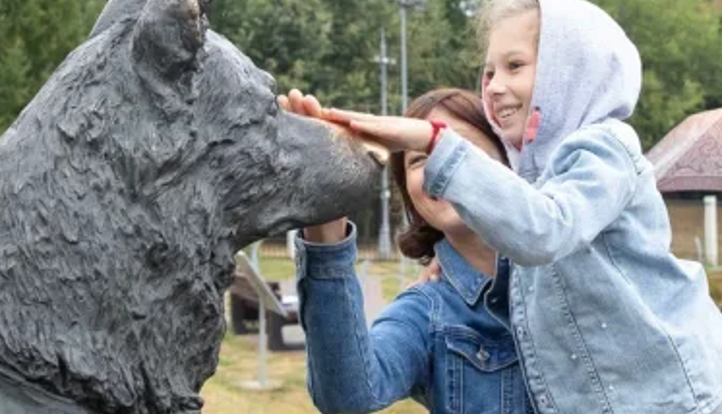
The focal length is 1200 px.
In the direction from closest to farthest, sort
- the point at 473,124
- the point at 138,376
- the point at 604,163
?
the point at 138,376 → the point at 604,163 → the point at 473,124

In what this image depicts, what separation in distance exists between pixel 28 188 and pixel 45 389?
265mm

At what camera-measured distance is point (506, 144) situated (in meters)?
2.24

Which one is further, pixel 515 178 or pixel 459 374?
pixel 459 374

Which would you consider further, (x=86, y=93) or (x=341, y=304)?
(x=341, y=304)

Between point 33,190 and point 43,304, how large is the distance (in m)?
0.15

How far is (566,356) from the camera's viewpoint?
2.11m

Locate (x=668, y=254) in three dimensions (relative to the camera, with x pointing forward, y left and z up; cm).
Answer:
(215, -54, -8)

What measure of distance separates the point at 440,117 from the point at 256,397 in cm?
897

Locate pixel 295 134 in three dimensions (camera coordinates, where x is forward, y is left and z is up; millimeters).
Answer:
(1751, 97, 107)

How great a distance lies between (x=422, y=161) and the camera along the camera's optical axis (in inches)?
80.6

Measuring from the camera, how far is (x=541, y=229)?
5.99 ft

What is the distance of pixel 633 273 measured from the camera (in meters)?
2.13

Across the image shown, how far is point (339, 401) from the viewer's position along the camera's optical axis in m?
2.17

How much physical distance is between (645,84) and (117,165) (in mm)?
36265

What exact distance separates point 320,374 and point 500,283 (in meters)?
0.40

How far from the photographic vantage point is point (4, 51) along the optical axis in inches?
790

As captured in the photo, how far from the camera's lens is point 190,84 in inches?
64.1

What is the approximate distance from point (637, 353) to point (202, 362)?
2.62ft

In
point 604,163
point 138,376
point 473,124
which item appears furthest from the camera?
point 473,124

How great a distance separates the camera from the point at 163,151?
62.9 inches

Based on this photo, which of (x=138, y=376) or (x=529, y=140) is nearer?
(x=138, y=376)

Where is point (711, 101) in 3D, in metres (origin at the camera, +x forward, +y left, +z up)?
(40.48, -11.69, 3.54)
